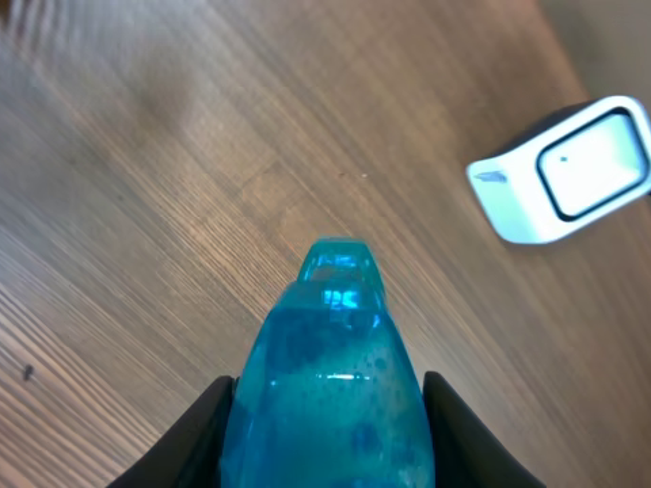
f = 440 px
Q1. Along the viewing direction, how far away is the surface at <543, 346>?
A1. 462 mm

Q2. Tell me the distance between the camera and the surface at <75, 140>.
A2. 327 mm

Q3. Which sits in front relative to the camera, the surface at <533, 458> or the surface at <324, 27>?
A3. the surface at <324, 27>

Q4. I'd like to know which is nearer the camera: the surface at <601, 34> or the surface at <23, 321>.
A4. the surface at <23, 321>

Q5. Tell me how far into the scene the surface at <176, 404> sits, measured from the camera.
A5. 369 mm

